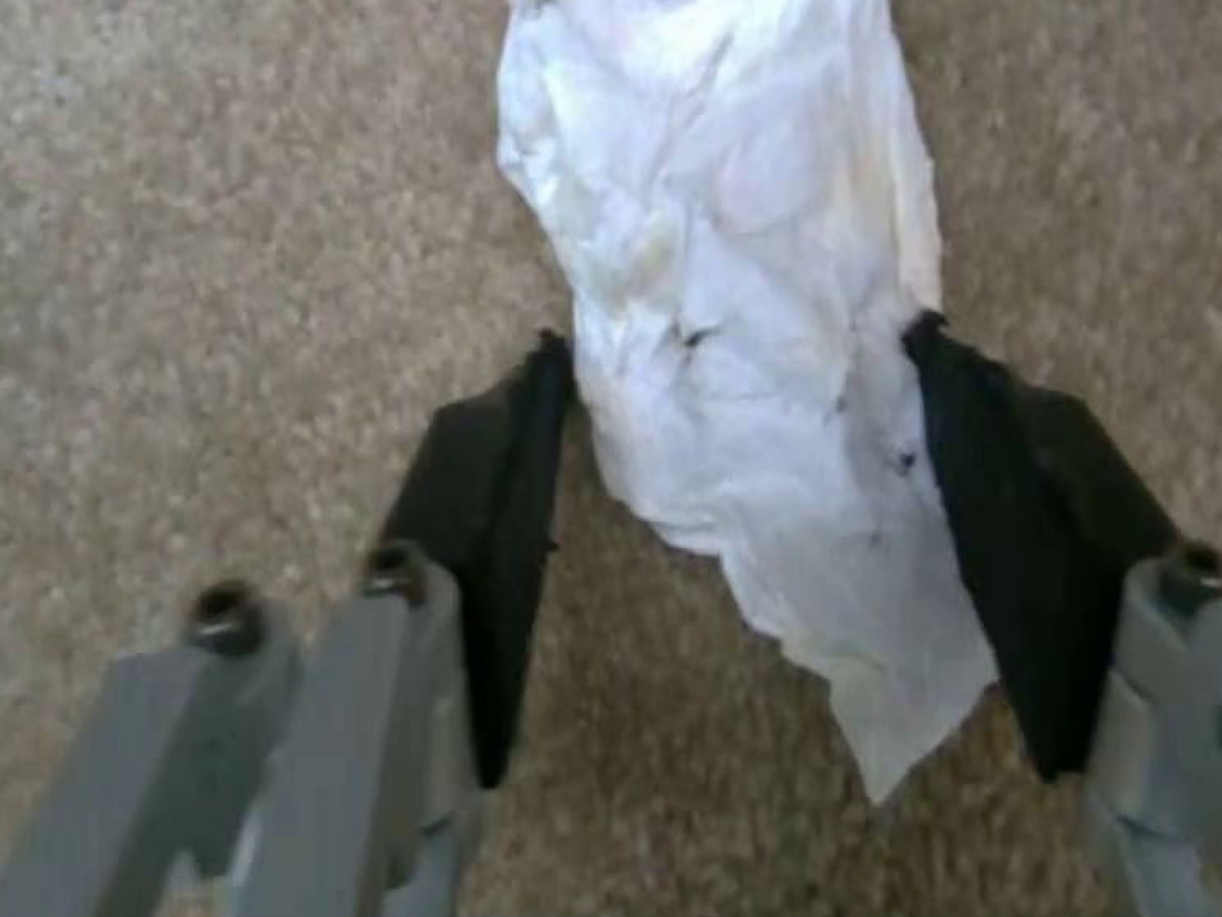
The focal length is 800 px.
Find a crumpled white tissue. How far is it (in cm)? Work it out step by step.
Pixel: (737, 287)
Endpoints: (572, 352), (942, 286)
Apparent span = sqrt((942 - 572)**2 + (352 - 286)**2) = 376 px
Real span ~ 5.7 cm
Depth = focal length * real span / apparent span = 800 * 5.7 / 376 = 12.1 cm
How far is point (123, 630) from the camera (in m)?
0.126
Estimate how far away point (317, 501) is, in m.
0.128
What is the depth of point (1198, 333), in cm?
12.1
